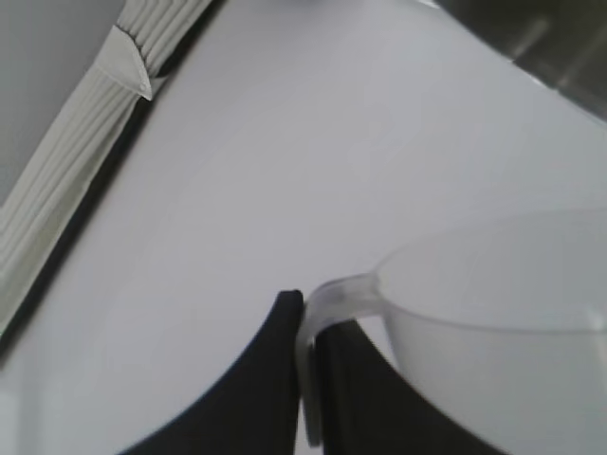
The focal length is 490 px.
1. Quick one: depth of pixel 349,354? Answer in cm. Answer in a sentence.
Pixel 349,354 is at a depth of 9.0 centimetres.
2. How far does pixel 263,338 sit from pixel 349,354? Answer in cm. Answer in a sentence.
Going straight from pixel 349,354 to pixel 263,338 covers 1.7 centimetres.
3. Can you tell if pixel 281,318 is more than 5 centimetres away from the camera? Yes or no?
yes
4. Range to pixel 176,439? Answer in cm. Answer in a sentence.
In camera coordinates, pixel 176,439 has a depth of 6.3 centimetres.
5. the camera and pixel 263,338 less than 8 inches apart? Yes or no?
yes
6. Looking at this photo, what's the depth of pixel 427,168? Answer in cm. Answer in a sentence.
Along the camera's viewing axis, pixel 427,168 is 47.1 centimetres out.
